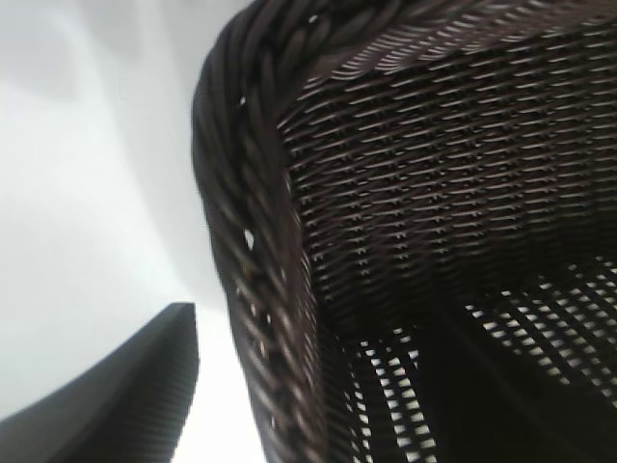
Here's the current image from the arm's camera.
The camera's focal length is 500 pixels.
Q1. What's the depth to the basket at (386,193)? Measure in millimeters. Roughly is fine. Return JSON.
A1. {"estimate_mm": 231}

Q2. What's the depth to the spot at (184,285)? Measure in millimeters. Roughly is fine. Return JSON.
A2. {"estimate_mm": 231}

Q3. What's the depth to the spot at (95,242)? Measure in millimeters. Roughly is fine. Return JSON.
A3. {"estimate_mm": 215}

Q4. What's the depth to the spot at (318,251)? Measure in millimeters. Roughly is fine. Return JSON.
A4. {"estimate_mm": 229}

